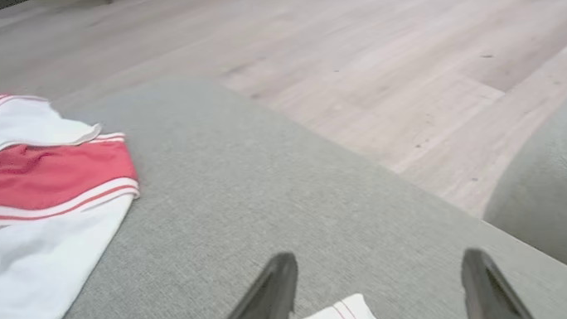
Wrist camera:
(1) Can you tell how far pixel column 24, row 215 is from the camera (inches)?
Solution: About 13 in
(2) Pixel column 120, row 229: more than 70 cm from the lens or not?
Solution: No
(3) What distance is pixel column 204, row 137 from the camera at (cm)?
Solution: About 40 cm
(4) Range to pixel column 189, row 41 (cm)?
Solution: About 151 cm
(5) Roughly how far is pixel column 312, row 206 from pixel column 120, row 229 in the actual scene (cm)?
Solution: About 13 cm
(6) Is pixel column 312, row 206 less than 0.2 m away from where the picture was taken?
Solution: No
